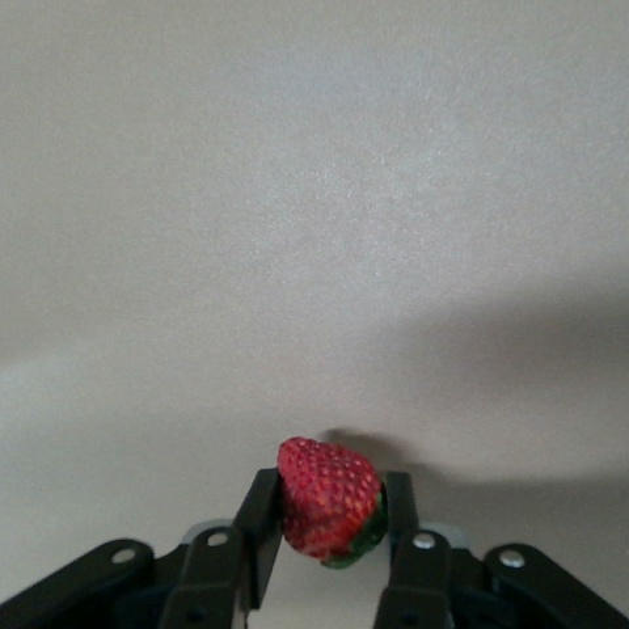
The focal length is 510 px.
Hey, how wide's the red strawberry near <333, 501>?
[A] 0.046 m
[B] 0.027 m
[B]
